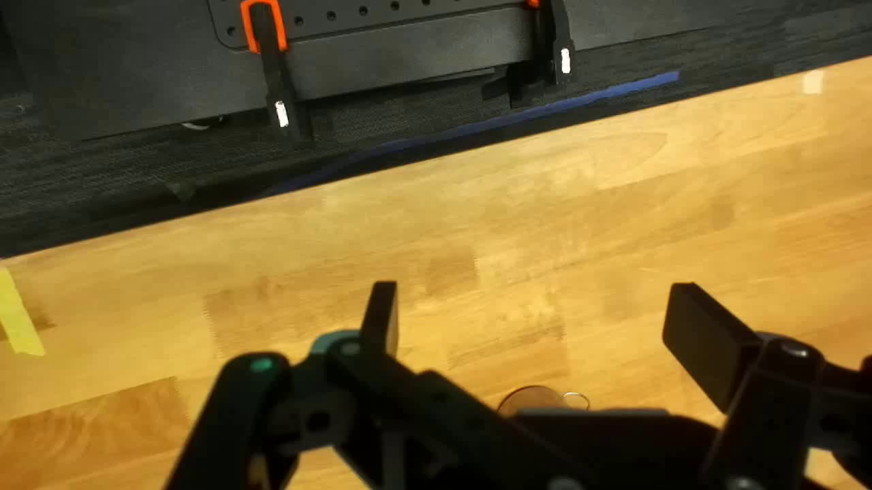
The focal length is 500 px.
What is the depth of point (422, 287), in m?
0.510
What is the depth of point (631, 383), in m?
0.567
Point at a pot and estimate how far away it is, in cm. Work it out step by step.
Location: (533, 397)
Edges: (500, 403), (583, 395)
Apparent span = √((583 − 500)² + (403 − 395)²) = 83 px
Actual span ≈ 9.6 cm
Depth = focal length × actual span / apparent span = 500 × 9.6 / 83 = 57.8 cm
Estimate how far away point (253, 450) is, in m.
0.085
